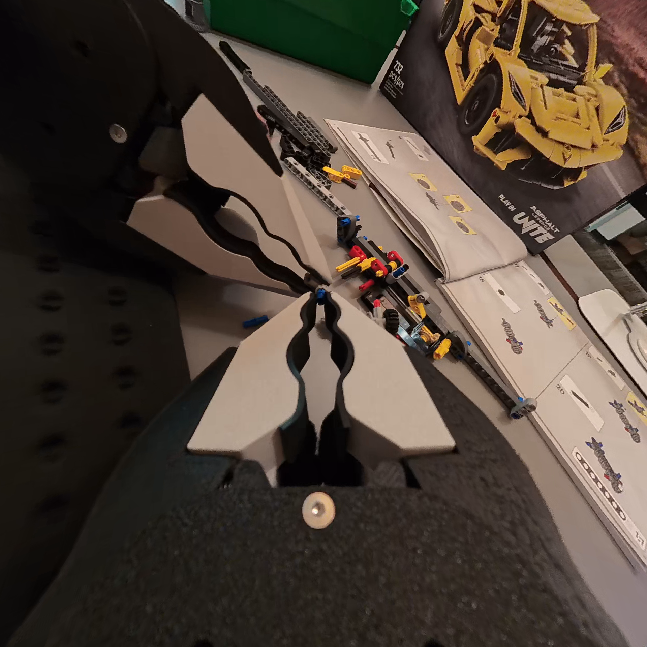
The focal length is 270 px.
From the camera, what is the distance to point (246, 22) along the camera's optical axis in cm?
34.1

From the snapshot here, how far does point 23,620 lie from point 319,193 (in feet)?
0.976

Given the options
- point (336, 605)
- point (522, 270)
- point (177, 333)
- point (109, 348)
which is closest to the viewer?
point (336, 605)

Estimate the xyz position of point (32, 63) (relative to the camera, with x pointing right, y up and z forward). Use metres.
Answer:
(-0.098, 0.087, 0.091)

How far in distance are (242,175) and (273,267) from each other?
0.158 ft

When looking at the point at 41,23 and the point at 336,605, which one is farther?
the point at 41,23

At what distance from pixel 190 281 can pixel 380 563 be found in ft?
0.576

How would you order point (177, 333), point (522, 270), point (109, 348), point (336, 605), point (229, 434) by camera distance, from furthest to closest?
point (522, 270), point (177, 333), point (109, 348), point (229, 434), point (336, 605)

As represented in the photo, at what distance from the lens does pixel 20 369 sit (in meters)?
0.108

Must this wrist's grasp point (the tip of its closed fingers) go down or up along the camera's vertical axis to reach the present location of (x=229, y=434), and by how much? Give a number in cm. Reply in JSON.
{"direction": "down", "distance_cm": 4.2}

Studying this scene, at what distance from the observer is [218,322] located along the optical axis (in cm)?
17.1

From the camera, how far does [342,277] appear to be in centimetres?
21.8

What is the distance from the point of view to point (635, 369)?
0.351 m

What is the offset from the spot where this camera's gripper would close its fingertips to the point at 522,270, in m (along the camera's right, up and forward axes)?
(0.259, 0.054, 0.200)

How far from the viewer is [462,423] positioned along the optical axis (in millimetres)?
69

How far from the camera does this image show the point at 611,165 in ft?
1.034

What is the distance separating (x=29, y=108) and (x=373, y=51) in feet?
1.647

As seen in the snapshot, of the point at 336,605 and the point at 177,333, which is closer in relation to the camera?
the point at 336,605

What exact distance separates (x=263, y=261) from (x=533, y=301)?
33.7cm

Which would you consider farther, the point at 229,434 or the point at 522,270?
the point at 522,270

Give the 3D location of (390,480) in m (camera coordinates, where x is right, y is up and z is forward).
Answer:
(0.014, -0.033, 0.057)

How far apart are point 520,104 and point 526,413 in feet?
1.274

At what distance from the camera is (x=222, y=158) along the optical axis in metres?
0.116

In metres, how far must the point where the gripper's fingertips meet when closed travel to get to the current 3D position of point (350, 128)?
0.325

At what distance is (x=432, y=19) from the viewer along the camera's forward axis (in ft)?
1.250

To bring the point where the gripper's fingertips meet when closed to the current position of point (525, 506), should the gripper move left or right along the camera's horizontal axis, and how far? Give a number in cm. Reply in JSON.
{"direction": "right", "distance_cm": 4.1}

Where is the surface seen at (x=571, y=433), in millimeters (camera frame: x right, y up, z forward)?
(224, -99, 246)
